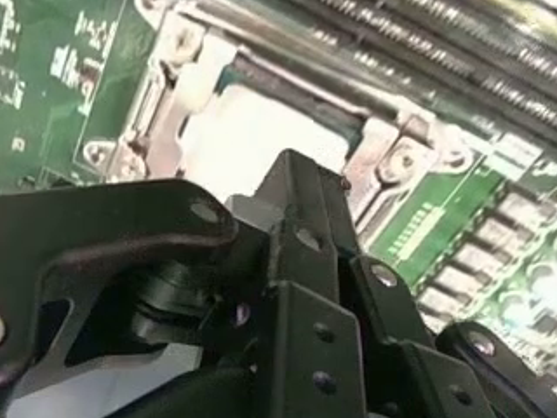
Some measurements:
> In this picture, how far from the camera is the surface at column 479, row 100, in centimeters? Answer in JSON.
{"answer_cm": 18.5}
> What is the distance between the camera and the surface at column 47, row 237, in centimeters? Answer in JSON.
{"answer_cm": 9.0}
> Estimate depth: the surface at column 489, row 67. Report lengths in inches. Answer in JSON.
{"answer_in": 7.1}
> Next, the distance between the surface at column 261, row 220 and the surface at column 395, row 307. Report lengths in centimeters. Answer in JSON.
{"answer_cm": 3.0}
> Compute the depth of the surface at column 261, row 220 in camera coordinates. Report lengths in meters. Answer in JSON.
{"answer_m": 0.132}
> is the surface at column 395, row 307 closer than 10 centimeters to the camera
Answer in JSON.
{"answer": false}
